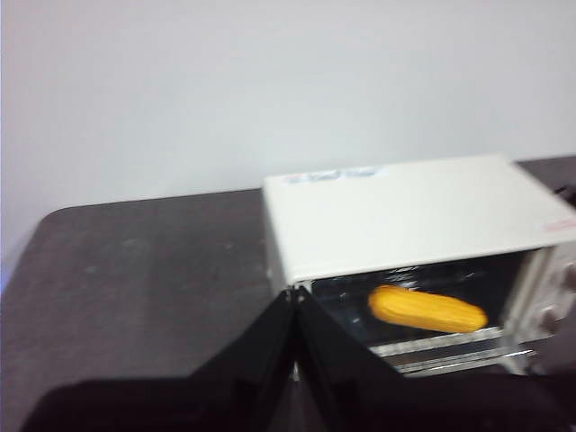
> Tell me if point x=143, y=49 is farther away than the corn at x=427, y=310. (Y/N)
Y
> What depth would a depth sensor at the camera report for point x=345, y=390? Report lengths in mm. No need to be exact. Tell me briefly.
63 mm.
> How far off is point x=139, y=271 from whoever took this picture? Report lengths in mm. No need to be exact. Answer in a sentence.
Point x=139, y=271 sits about 695 mm away.
